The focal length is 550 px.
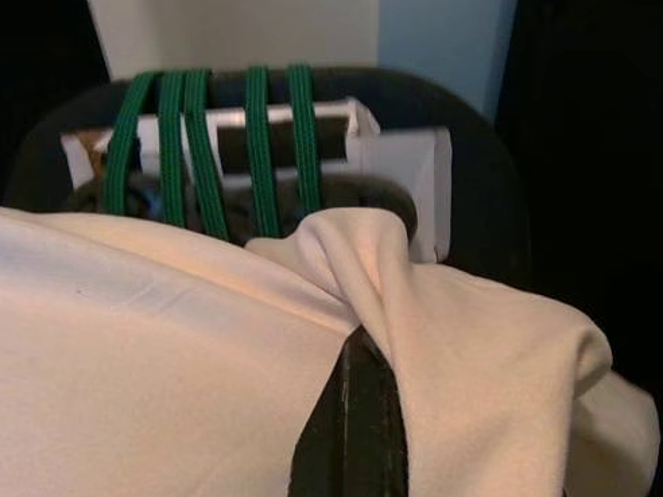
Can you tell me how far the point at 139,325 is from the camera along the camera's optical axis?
11.1 cm

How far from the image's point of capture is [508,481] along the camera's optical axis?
63 mm

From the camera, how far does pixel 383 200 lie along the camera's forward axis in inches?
14.18

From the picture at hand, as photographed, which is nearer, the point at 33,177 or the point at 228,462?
the point at 228,462

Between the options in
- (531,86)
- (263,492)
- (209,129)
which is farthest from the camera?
(531,86)

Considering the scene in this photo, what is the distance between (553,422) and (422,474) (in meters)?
0.019

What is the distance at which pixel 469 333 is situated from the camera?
86 mm

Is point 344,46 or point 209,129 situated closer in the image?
point 209,129

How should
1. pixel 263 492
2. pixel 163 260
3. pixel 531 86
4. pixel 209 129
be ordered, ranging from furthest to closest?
pixel 531 86, pixel 209 129, pixel 163 260, pixel 263 492

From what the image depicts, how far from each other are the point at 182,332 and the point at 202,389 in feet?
0.047

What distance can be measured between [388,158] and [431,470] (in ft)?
1.031

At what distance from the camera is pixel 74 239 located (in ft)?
0.391

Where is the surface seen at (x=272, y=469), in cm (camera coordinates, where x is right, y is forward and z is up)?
(-1.0, 8.8, -3.6)

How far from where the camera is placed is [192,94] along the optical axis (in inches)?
14.36

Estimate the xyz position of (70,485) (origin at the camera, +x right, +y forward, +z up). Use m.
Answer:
(-0.040, 0.084, -0.037)

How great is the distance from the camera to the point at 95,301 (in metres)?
0.114

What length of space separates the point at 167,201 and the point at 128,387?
0.263m

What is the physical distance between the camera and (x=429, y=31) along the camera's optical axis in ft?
1.482

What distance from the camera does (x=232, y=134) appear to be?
1.152 ft

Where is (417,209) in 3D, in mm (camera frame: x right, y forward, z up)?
(58, 368, 27)

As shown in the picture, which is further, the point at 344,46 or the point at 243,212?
the point at 344,46

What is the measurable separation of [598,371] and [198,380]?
7.3 centimetres

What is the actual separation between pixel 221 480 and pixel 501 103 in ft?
1.691
